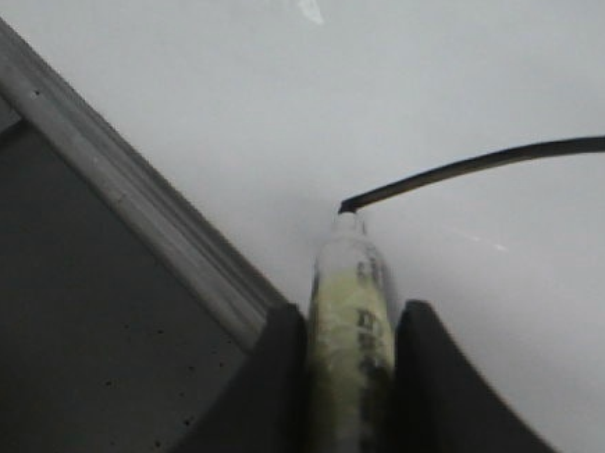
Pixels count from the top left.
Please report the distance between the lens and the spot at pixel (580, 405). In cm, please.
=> The depth is 16.0 centimeters.
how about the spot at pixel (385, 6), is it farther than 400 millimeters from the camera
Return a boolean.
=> false
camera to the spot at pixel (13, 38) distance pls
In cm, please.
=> That's 24.8 centimeters.
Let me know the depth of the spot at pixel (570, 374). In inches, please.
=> 6.3 inches, roughly.
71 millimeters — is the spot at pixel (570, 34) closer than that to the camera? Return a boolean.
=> false
